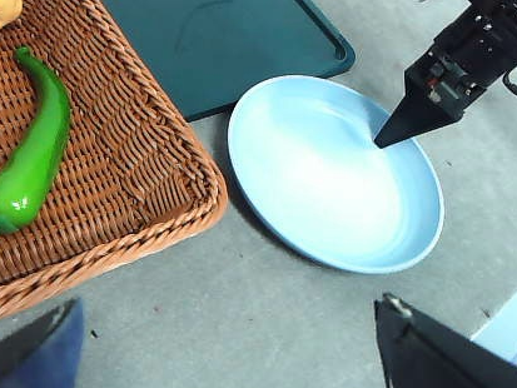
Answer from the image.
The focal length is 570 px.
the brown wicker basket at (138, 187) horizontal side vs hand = left
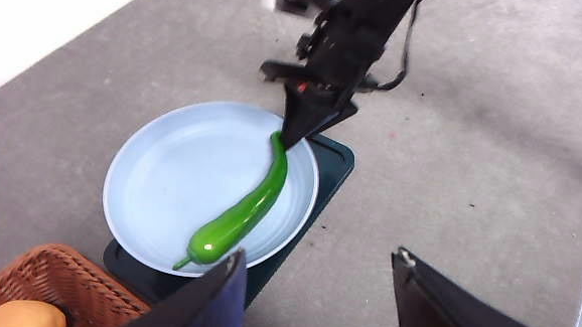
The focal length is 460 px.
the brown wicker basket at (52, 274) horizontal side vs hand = left
